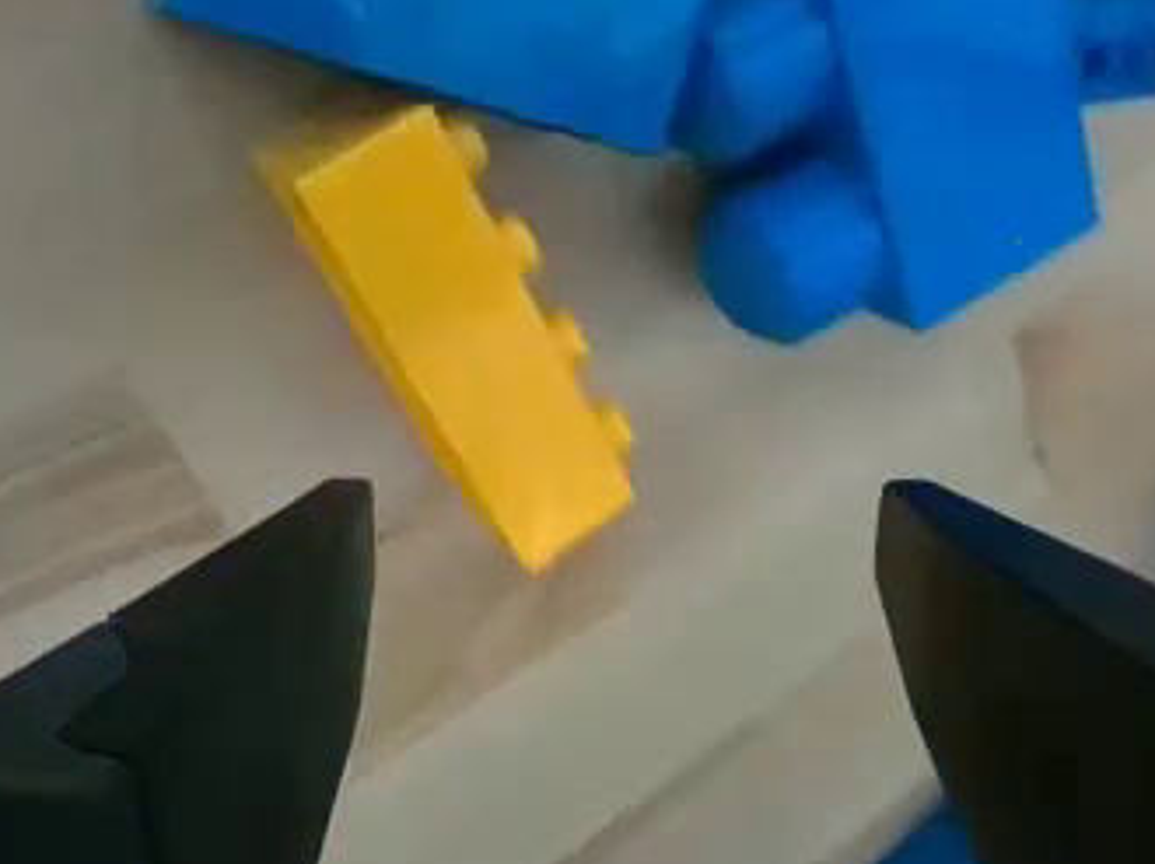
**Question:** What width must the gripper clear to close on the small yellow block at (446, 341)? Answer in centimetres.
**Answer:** 2.2 centimetres.

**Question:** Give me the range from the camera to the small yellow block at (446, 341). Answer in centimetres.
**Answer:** 14.2 centimetres.

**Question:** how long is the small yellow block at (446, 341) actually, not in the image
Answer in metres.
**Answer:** 0.065 metres.

